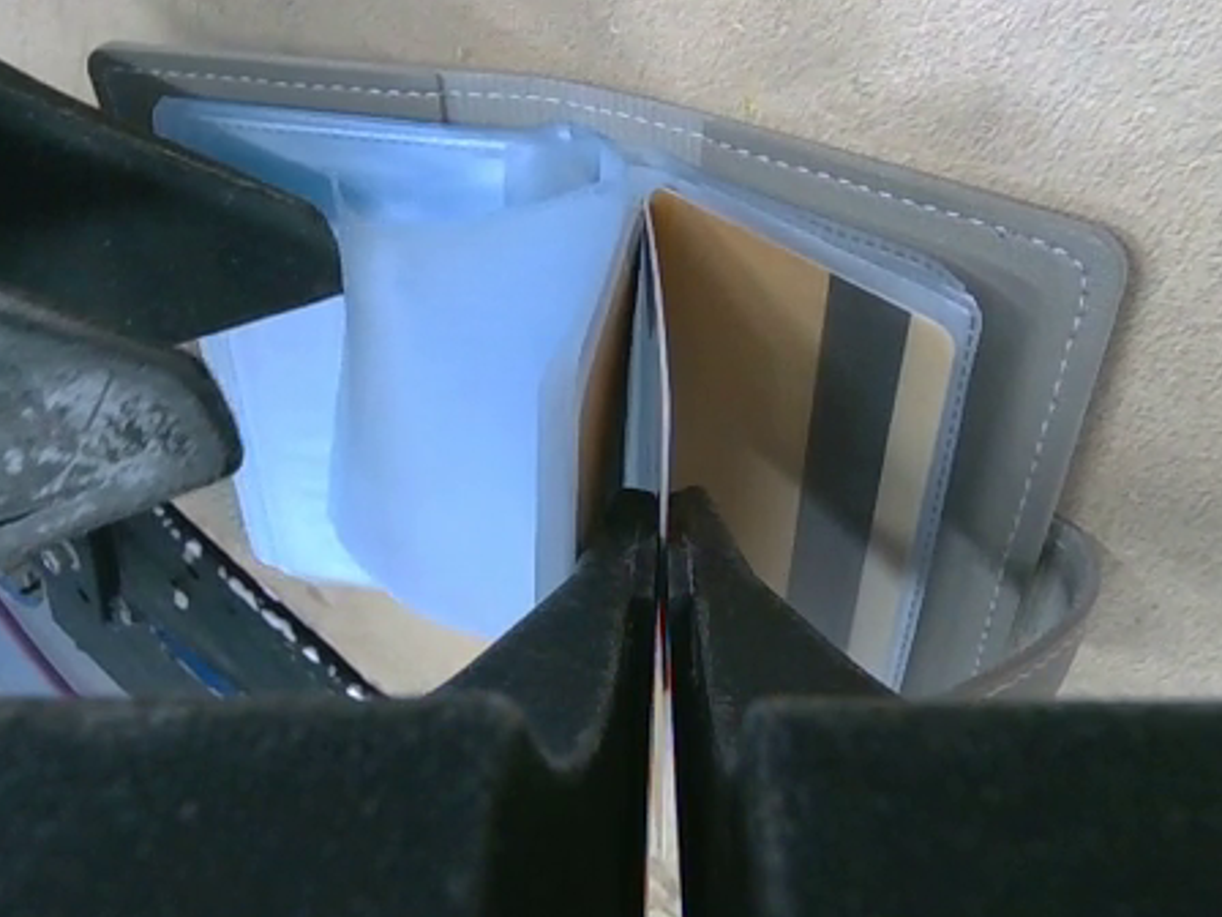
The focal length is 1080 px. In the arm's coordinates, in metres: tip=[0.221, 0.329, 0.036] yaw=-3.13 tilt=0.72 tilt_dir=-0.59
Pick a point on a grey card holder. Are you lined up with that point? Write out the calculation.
Grey card holder: at (1016, 571)
Where the gripper would land, going straight down: (726, 458)
Error right in the picture ≈ 0.044 m
Error up in the picture ≈ -0.006 m
Picture right, in the arm's axes = (cos(yaw), sin(yaw)) = (cos(-3.13), sin(-3.13)) = (-1.000, -0.012)
Picture up, in the arm's axes = (-sin(yaw), cos(yaw)) = (0.012, -1.000)
Move = error right · picture right + error up · picture up = 0.044 · (-1.000, -0.012) + (-0.006) · (0.012, -1.000) = (-0.044, 0.005) m
New position = tip + move = (0.221, 0.329) + (-0.044, 0.005) = (0.177, 0.334) m
Length of the move = √((-0.044)² + 0.005²) = 0.044 m
Lined up (within 0.02 m)? 0.044 ≥ 0.02, so no
